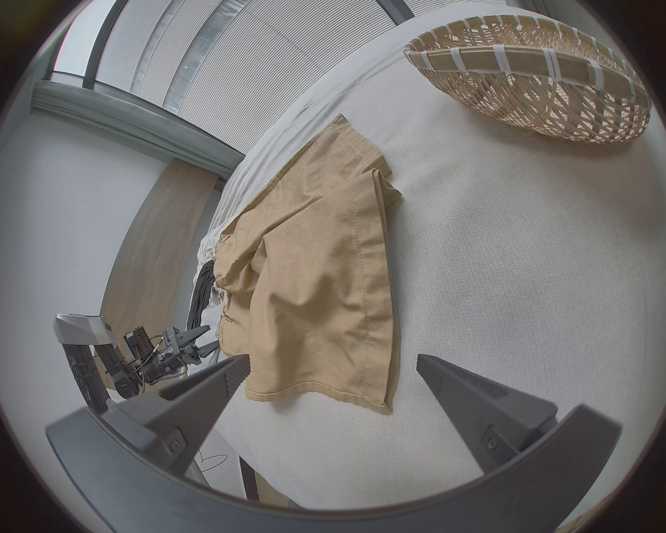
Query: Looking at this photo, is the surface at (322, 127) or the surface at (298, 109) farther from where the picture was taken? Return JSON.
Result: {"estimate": "surface at (298, 109)"}
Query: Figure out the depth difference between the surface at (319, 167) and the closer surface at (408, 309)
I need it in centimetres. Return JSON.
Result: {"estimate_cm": 13.1}
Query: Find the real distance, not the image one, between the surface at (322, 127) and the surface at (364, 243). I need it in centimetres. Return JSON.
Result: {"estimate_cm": 36.4}
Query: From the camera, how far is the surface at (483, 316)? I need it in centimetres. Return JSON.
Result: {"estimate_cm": 9.0}
